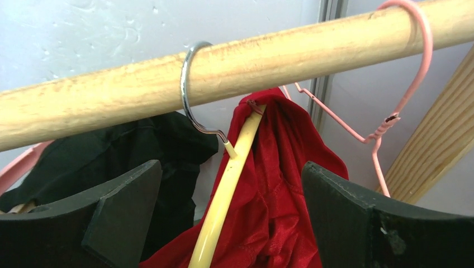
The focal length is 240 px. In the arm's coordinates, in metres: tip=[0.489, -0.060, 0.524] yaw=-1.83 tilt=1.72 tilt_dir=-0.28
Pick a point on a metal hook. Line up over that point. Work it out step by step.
Metal hook: pixel (194, 49)
Spot straight below the gripper: (229, 166)
Gap right in the picture ≈ -0.008 m
Gap up in the picture ≈ 0.015 m
Picture right, in the arm's axes = (cos(yaw), sin(yaw)) = (cos(-1.83), sin(-1.83)) = (-0.256, -0.967)
Picture up, in the arm's axes = (-sin(yaw), cos(yaw)) = (0.967, -0.256)
Move = gap right * picture right + gap up * picture up = -0.008 * (-0.256, -0.967) + 0.015 * (0.967, -0.256) = (0.017, 0.004) m
Goal = tip + move = (0.489, -0.060) + (0.017, 0.004) = (0.506, -0.056) m
Length of the move = sqrt(0.017^2 + 0.004^2) = 0.017 m
Lined up already (within 0.02 m)? 0.017 < 0.02, so yes
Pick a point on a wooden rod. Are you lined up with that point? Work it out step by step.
Wooden rod: pixel (51, 110)
Spot straight below the gripper: (229, 166)
Gap right in the picture ≈ -0.073 m
Gap up in the picture ≈ -0.011 m (measured in the arm's xy plane; from this camera angle, the point appears above the landing spot)
Picture right, in the arm's axes = (cos(yaw), sin(yaw)) = (cos(-1.83), sin(-1.83)) = (-0.256, -0.967)
Picture up, in the arm's axes = (-sin(yaw), cos(yaw)) = (0.967, -0.256)
Move = gap right * picture right + gap up * picture up = -0.073 * (-0.256, -0.967) + (-0.011) * (0.967, -0.256) = (0.008, 0.073) m
Goal = tip + move = (0.489, -0.060) + (0.008, 0.073) = (0.497, 0.013) m
Length of the move = sqrt(0.008^2 + 0.073^2) = 0.073 m
Lined up (within 0.02 m)? 0.073 >= 0.02, so no
